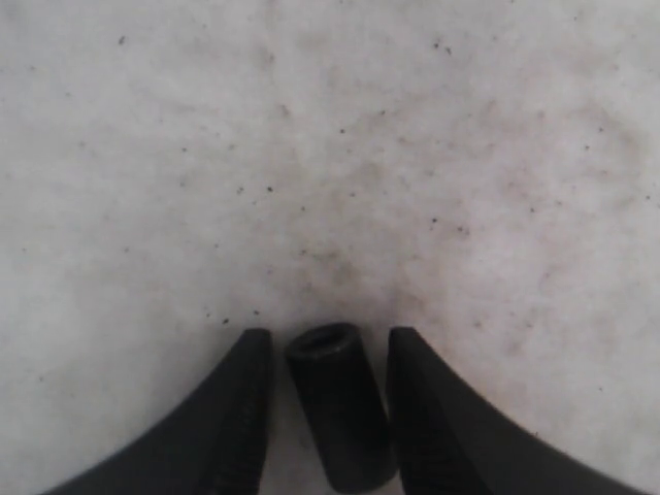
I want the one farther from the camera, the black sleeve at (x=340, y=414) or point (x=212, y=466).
the black sleeve at (x=340, y=414)
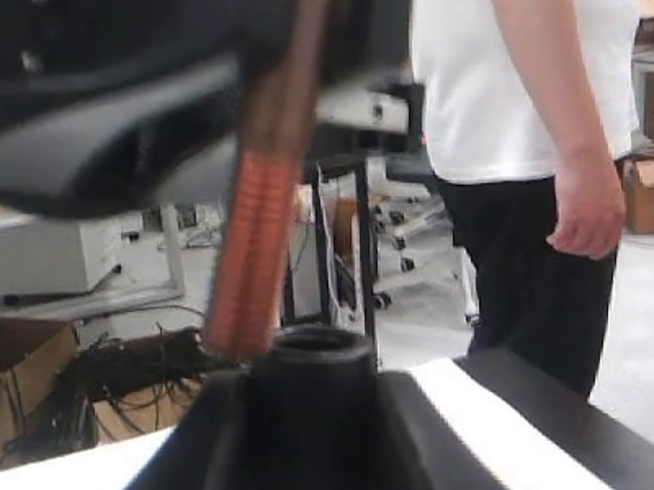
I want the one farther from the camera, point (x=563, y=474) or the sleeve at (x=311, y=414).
point (x=563, y=474)
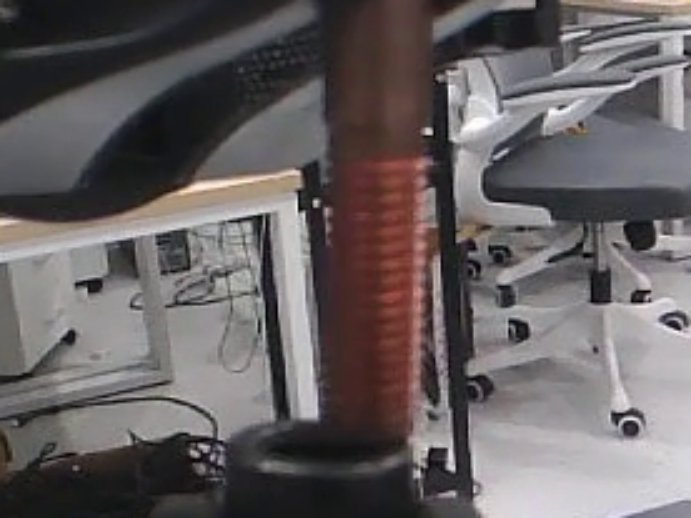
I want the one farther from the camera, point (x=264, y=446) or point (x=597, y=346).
point (x=597, y=346)
